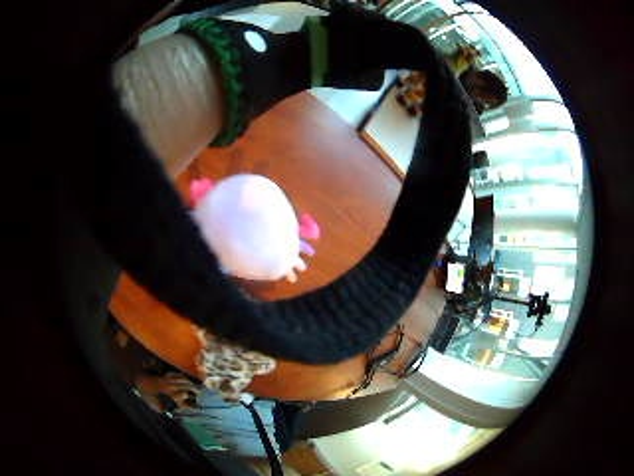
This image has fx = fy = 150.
[request] Which is further off, the point at column 369, row 145 or the point at column 331, row 173?
[reply] The point at column 369, row 145.
[request] depth of the point at column 335, row 189
Answer in mm.
[reply] 264 millimetres.
[request] How far would I have to move to get from the point at column 349, row 175 to the point at column 369, row 145 in a straight line (mm)?
[reply] 102 millimetres.
[request] The point at column 349, row 175 is how far from the camera (mm)?
[reply] 277 millimetres.
[request] What's the z-distance of the point at column 321, row 143 from the camera (mm)?
[reply] 253 millimetres.
